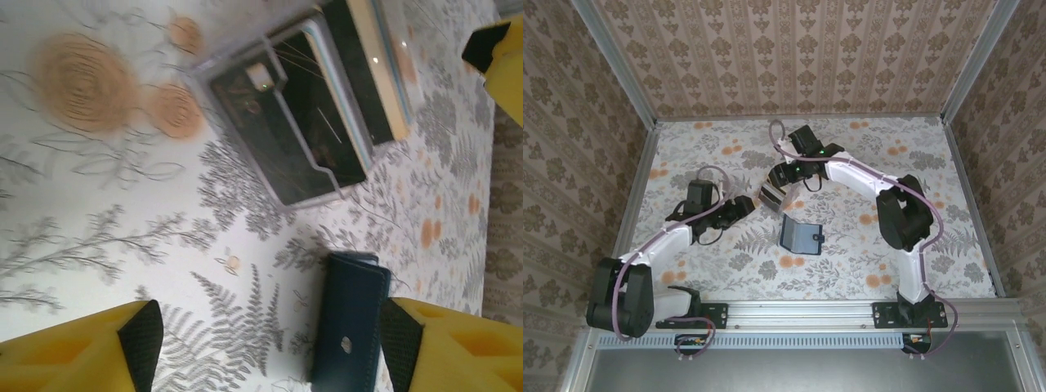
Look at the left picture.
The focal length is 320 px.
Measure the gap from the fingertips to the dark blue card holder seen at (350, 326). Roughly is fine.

129 millimeters

